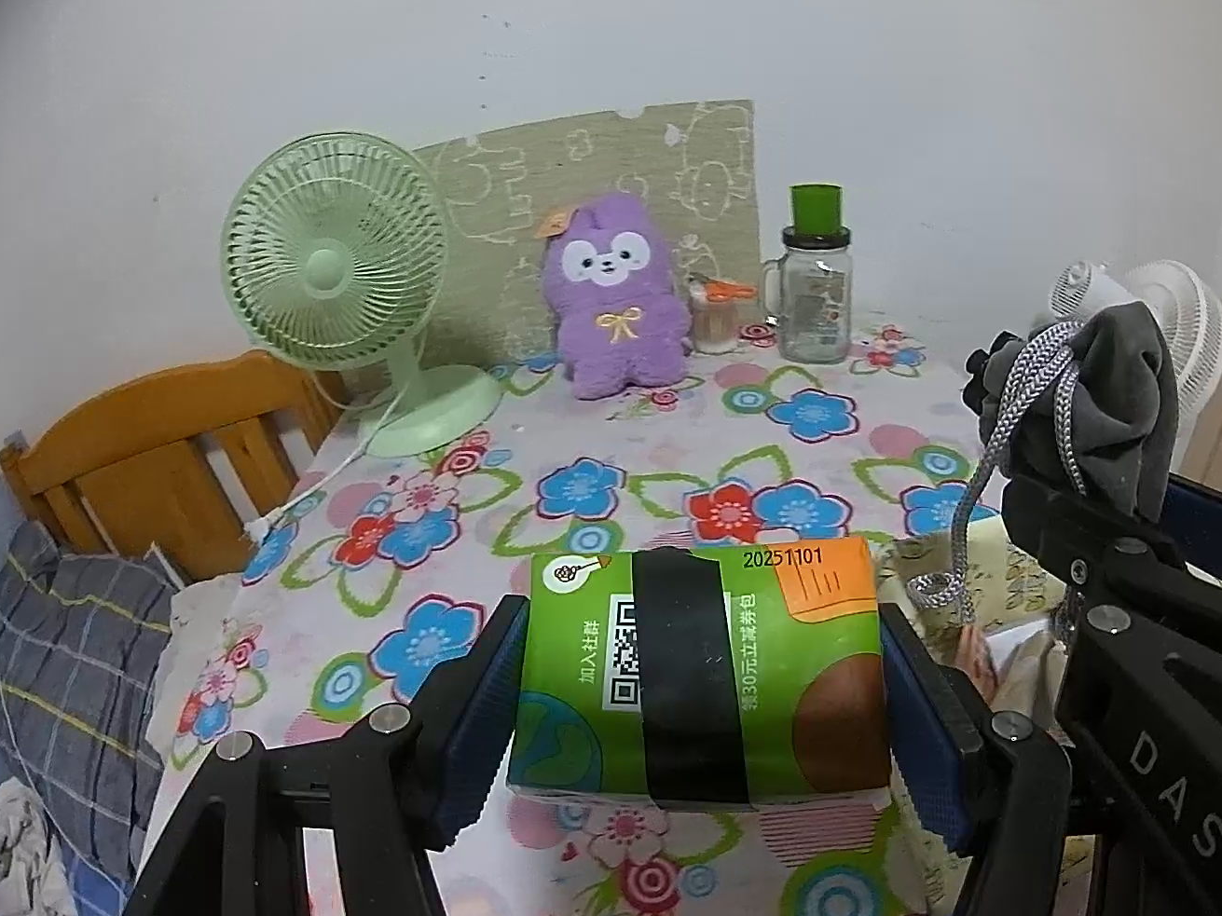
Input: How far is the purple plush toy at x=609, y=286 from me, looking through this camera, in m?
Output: 0.558 m
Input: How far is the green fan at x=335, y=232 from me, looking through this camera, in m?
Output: 0.371 m
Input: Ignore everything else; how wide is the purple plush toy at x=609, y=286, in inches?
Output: 4.9 in
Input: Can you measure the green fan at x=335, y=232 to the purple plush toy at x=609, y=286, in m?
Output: 0.277 m
